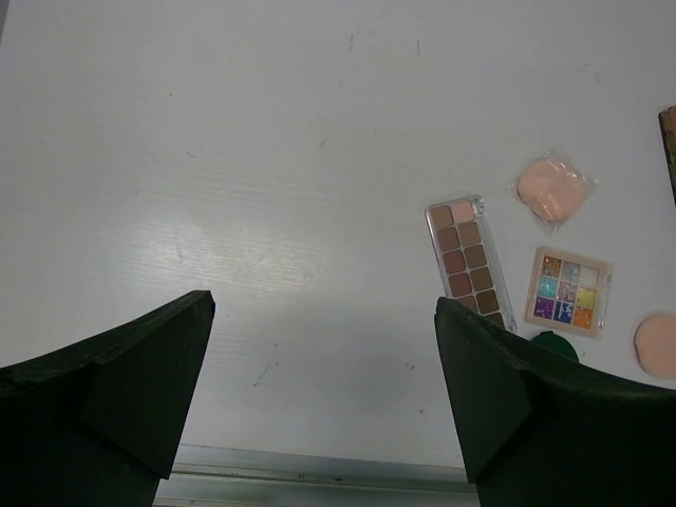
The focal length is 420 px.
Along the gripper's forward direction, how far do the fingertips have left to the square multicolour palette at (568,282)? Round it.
14 cm
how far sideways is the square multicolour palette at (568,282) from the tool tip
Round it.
22 cm to the right
